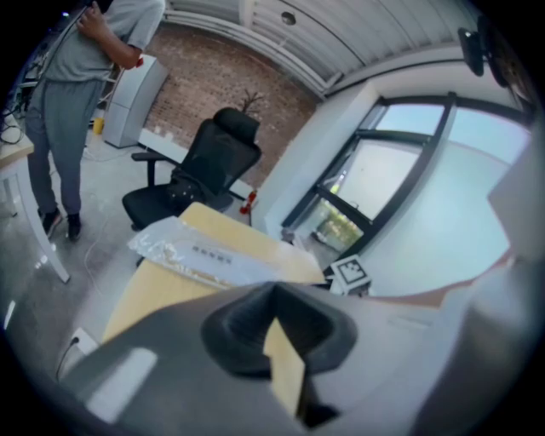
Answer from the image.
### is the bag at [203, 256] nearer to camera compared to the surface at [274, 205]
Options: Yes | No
Yes

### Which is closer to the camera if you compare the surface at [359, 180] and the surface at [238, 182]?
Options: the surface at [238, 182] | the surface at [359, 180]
the surface at [359, 180]

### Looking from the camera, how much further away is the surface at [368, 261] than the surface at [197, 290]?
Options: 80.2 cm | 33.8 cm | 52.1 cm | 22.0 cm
52.1 cm

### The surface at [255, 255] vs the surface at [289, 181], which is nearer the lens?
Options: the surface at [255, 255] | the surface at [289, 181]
the surface at [255, 255]

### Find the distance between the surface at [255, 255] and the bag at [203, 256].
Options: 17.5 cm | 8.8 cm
17.5 cm

